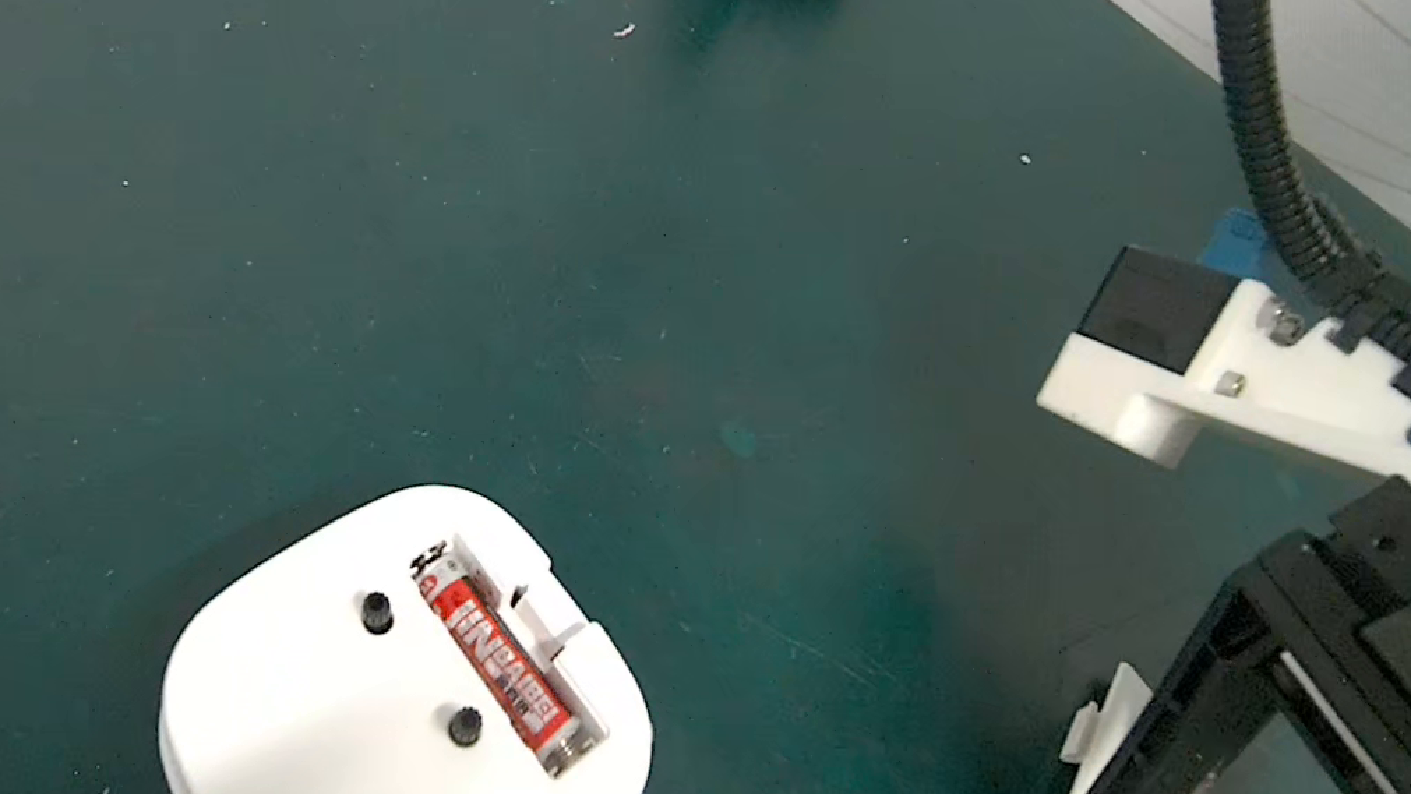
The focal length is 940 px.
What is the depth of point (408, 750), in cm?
18.2
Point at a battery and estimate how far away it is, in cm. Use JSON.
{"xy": [452, 590], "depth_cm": 20.6}
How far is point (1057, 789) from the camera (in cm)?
25.6
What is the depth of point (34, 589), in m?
0.224
